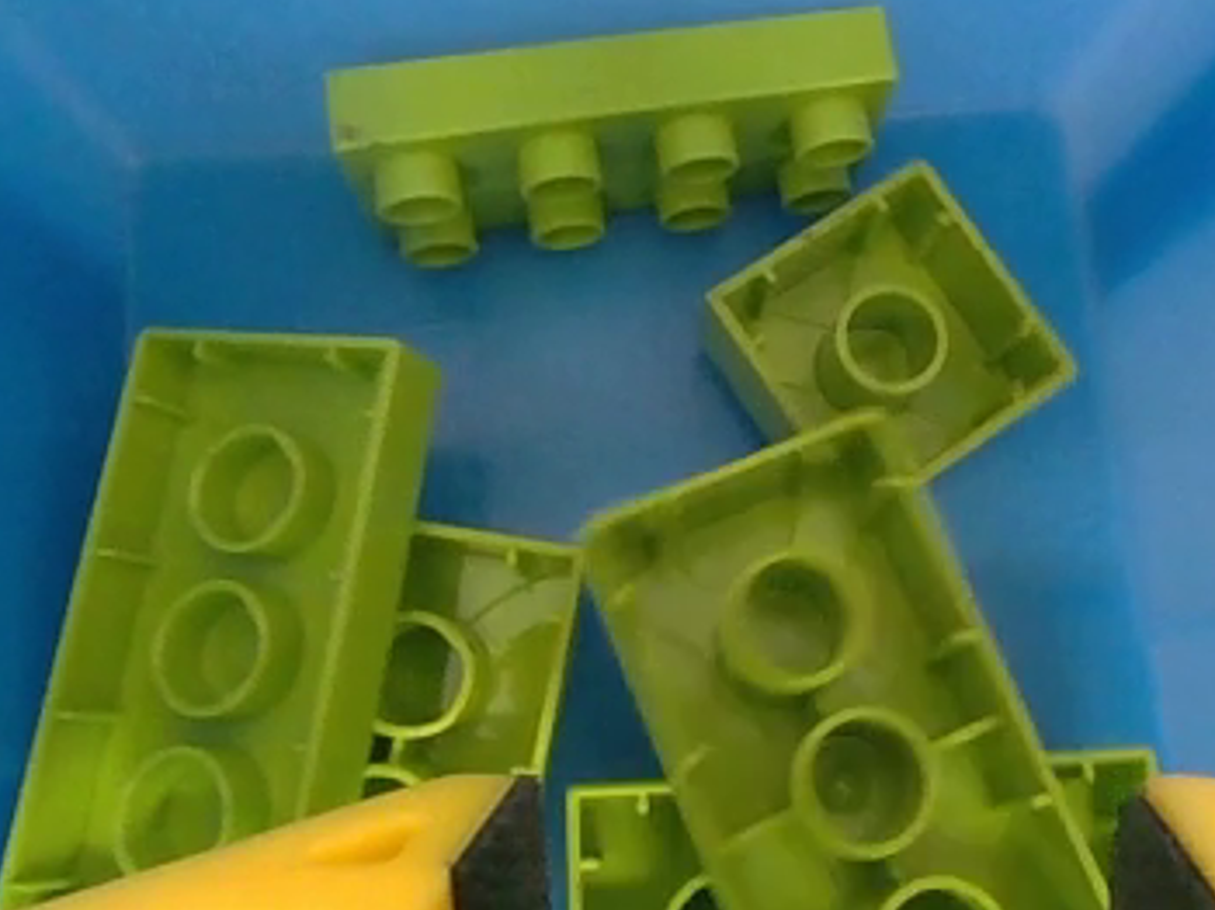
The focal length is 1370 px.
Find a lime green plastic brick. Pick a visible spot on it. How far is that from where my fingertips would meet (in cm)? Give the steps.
Where the fingertips would meet: pixel (829, 842), depth ≈ 9.4 cm
Lime green plastic brick: pixel (230, 609), depth ≈ 13.4 cm
Ahead = object depth - fingertip depth = 13.4 - 9.4 = 4.0 cm
Right of the fingertips ≈ -5.9 cm
Down from the fingertips ≈ -0.8 cm
Distance = √(ahead² + right² + down²) = √(4.0² + (-5.9)² + (-0.8)²) = 7.2 cm
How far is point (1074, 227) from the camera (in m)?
0.187
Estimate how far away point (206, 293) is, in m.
0.169
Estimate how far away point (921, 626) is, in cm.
14.5
